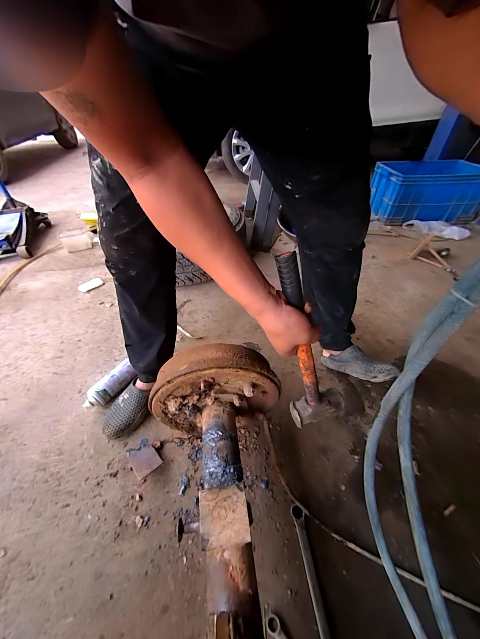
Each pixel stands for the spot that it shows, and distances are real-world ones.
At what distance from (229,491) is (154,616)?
0.943 ft

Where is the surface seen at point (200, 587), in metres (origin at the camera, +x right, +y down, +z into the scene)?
(-0.077, 0.526, 0.458)

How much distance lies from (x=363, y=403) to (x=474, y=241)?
141.9 centimetres

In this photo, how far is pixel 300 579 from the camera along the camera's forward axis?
462 mm

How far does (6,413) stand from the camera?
71.8 cm

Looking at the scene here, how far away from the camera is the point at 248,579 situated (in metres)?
0.34

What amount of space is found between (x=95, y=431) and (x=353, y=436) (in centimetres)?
73.4

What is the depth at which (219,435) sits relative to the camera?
1.592 feet

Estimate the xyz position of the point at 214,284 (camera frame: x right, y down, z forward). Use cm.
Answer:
(-12.6, -17.3, 115.3)

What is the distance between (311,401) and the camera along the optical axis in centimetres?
43.5

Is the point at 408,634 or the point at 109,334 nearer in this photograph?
the point at 408,634

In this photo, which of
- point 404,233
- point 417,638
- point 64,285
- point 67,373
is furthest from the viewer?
point 404,233

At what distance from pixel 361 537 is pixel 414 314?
81.7cm

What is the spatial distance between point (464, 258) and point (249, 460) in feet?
5.62

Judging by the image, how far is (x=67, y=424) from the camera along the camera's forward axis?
0.69 m

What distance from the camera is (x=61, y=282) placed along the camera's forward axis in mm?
1195

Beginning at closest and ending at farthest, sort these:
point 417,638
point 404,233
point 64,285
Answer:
point 417,638, point 64,285, point 404,233

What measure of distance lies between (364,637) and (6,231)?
2142 mm

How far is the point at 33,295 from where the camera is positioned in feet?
3.77

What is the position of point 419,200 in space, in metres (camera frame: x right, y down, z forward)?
(1.137, -0.755, 1.480)

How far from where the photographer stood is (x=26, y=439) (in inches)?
26.11

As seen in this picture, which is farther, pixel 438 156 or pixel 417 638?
pixel 438 156

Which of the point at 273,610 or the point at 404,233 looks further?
the point at 404,233
